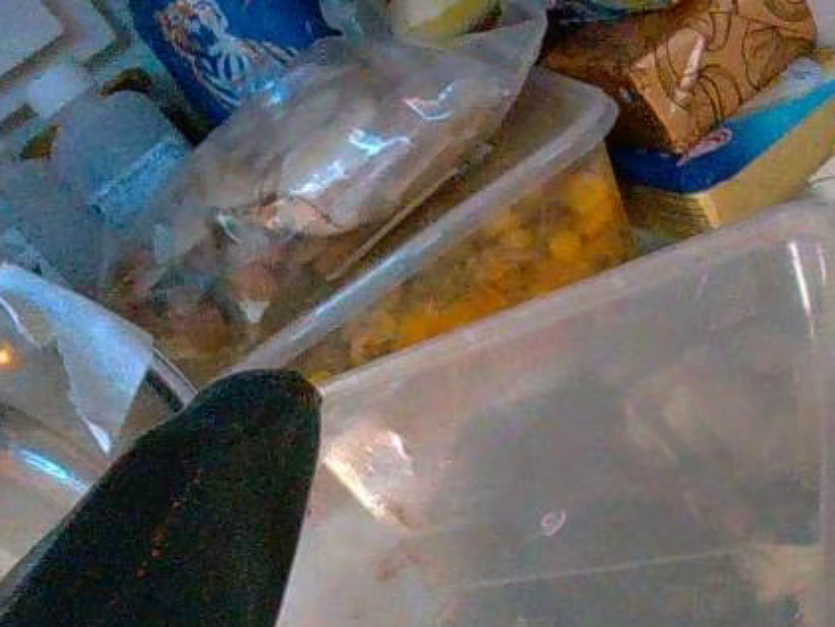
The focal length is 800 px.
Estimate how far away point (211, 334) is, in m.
0.23
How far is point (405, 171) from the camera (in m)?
0.21
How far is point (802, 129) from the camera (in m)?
0.24
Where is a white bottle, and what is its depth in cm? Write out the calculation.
Pixel: (118, 147)
Edges: (59, 179), (140, 94)
Apparent size = √((140 - 59)² + (179 - 94)²) = 117 px
Actual size ≈ 4.4 cm
Depth = focal length · actual size / apparent size = 800 · 4.4 / 117 = 30.1 cm
